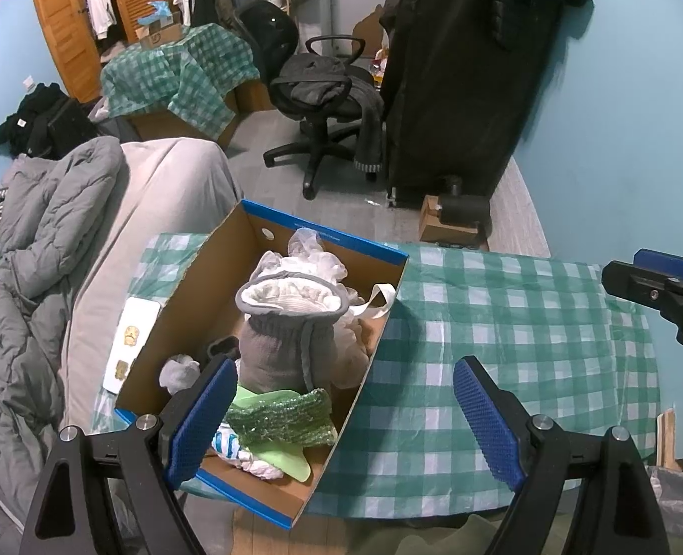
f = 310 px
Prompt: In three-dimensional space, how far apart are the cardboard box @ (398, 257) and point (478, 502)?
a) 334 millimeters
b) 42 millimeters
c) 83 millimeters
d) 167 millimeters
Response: a

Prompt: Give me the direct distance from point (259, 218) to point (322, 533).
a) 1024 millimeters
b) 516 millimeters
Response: a

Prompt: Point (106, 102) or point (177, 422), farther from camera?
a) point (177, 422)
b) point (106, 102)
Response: b

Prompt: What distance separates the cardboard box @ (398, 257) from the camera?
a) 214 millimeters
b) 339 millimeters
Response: b

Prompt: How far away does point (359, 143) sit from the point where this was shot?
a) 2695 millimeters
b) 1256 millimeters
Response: b

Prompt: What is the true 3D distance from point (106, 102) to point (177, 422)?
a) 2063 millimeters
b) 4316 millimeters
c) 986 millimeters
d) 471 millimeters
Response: a

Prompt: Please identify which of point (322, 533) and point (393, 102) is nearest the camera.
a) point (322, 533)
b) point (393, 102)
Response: a

